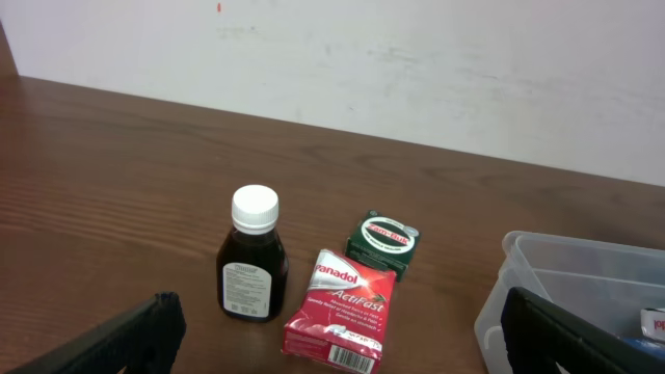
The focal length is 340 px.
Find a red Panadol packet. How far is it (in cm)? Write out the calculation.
Position in the image: (336, 327)
Opposite edges: (304, 300), (386, 324)
Span in pixels = sqrt((386 - 304)^2 + (324 - 300)^2) = 85 px
True span: about 6.2 cm
Depth = focal length * true span / span in pixels = 340 * 6.2 / 85 = 24.8 cm
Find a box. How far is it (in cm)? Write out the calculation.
Position in the image: (381, 243)
Opposite edges: (354, 230), (411, 257)
Span in pixels = sqrt((411 - 354)^2 + (257 - 230)^2) = 63 px
True span: about 6.2 cm
Depth = focal length * true span / span in pixels = 340 * 6.2 / 63 = 33.5 cm
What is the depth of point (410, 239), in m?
0.345
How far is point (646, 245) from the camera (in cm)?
46.5
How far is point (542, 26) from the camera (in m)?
0.509
